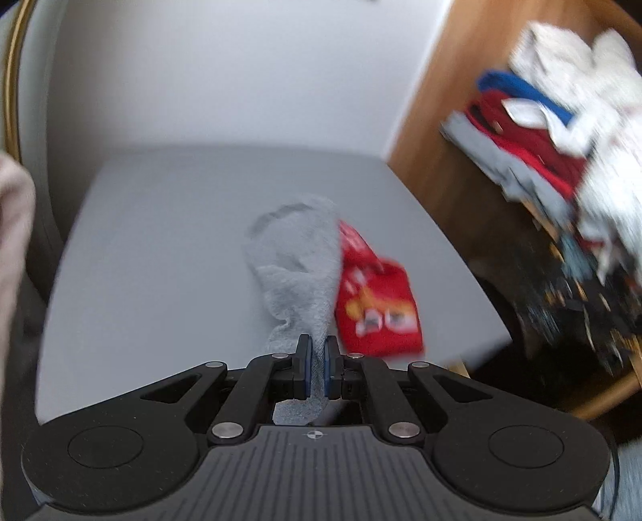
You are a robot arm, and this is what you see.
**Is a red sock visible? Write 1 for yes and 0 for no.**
1

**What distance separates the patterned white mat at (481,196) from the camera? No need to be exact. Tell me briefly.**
This image doesn't seem to have a patterned white mat in it.

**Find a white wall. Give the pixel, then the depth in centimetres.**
(224,72), 30 centimeters

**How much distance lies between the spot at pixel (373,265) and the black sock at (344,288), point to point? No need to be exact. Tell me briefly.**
I can't spot any black sock.

